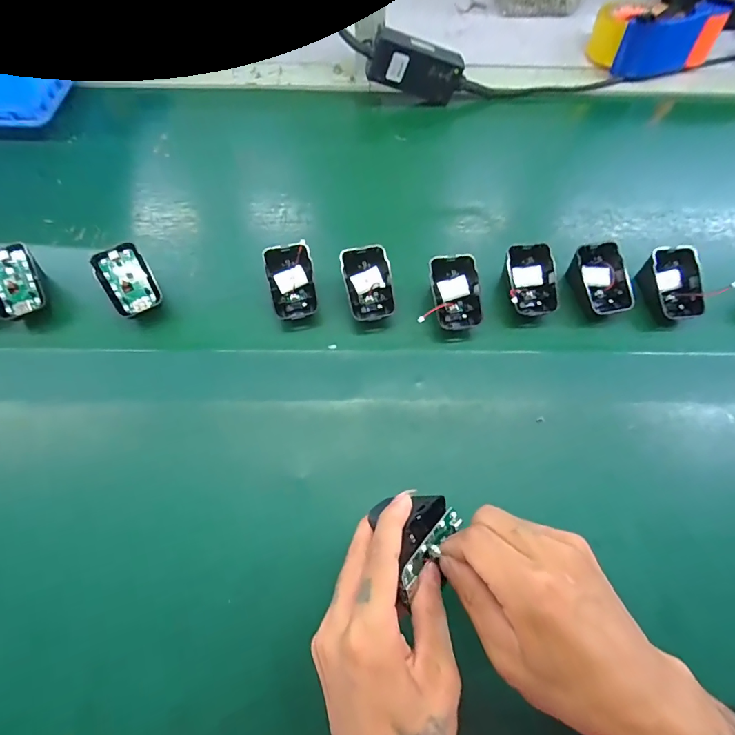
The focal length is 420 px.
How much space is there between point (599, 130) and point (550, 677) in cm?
73.2

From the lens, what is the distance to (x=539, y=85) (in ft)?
1.888

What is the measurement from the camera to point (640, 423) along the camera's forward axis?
0.370 m

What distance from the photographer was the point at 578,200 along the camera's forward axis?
0.711 m

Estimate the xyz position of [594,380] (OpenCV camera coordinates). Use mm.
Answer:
(207, 12, 384)

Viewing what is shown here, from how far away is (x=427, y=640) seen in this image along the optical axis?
0.739ft

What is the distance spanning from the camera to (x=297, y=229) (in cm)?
77.7

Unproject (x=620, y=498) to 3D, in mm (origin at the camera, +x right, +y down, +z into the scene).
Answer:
(208, 108, 345)

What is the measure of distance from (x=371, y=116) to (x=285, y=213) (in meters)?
0.239

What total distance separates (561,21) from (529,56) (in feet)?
0.393

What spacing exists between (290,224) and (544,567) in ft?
2.328

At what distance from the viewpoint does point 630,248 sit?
1.467 ft

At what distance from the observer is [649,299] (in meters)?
0.420

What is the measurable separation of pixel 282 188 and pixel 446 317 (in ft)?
1.618

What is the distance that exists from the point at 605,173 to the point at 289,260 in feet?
1.901

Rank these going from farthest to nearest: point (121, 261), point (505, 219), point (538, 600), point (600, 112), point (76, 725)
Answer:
point (505, 219), point (600, 112), point (121, 261), point (76, 725), point (538, 600)

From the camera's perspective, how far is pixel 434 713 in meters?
0.202

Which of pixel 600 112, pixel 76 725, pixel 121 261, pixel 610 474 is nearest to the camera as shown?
pixel 76 725

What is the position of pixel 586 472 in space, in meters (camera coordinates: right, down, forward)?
(0.184, 0.088, 0.353)

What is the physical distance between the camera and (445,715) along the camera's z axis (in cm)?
20.5

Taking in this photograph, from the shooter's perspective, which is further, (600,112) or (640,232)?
(600,112)

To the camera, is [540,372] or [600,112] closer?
[540,372]
